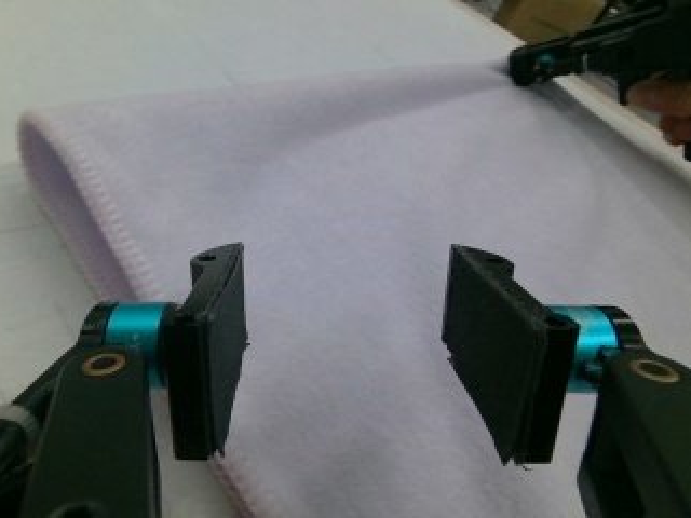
What depth would a depth sensor at the camera report for the towel at column 361, row 162?
Answer: Its depth is about 8.3 inches.
What depth would a depth sensor at the camera report for the spot at pixel column 484, row 229?
Answer: Its depth is about 8.7 inches.
What depth would a depth sensor at the camera report for the spot at pixel column 443, row 72?
Answer: Its depth is about 11.6 inches.
